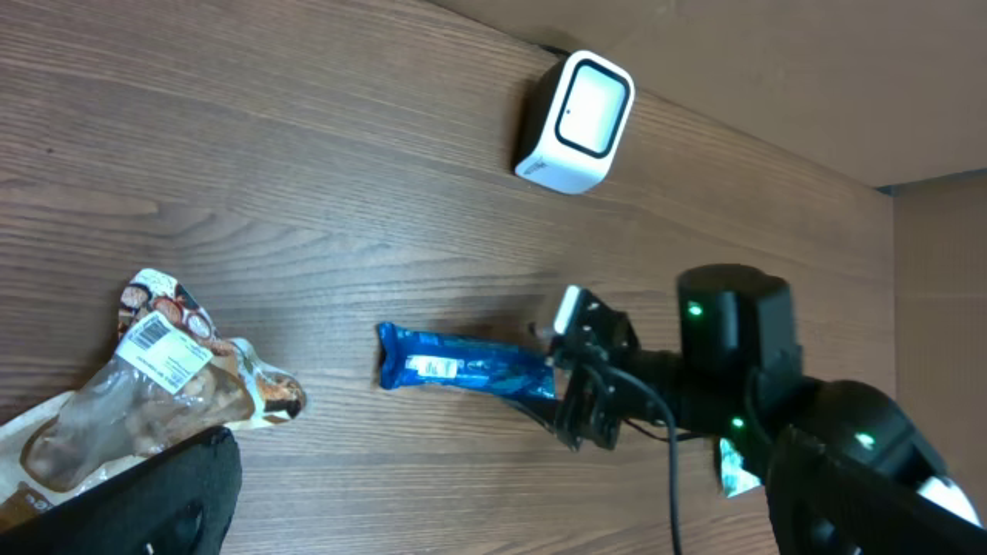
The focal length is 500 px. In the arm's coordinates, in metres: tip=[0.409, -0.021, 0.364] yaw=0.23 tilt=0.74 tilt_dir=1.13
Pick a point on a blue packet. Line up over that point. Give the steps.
Blue packet: pixel (443, 359)
Where the gripper would land: (274, 355)
Error right in the picture ≈ 0.142 m
Error up in the picture ≈ -0.003 m
Picture right, in the arm's axes = (cos(yaw), sin(yaw)) = (cos(0.23), sin(0.23)) = (0.974, 0.228)
Picture up, in the arm's axes = (-sin(yaw), cos(yaw)) = (-0.228, 0.974)
Move = error right × picture right + error up × picture up = 0.142 × (0.974, 0.228) + (-0.003) × (-0.228, 0.974) = (0.139, 0.029) m
Goal = tip + move = (0.409, -0.021) + (0.139, 0.029) = (0.548, 0.008) m
Length of the move = √(0.139² + 0.029²) = 0.142 m
Lined up to begin with (within 0.02 m)? 0.142 ≥ 0.02, so no
